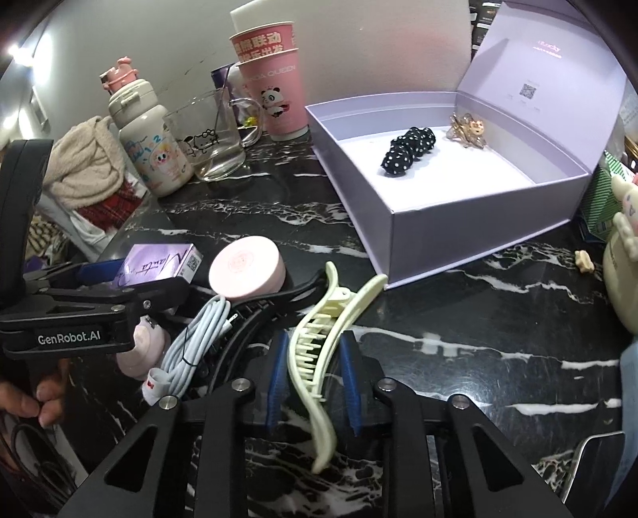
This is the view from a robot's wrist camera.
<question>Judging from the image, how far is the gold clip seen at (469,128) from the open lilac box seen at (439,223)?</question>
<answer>about 21.7 centimeters</answer>
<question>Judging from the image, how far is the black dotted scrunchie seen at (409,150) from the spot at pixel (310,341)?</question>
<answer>about 19.3 centimeters</answer>
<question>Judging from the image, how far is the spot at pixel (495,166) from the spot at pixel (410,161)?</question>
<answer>about 10.9 centimeters</answer>
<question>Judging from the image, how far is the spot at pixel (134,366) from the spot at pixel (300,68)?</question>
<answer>about 40.1 centimeters</answer>
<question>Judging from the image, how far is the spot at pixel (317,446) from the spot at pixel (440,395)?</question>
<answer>about 6.6 centimeters</answer>
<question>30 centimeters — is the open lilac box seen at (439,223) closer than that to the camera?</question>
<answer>yes</answer>
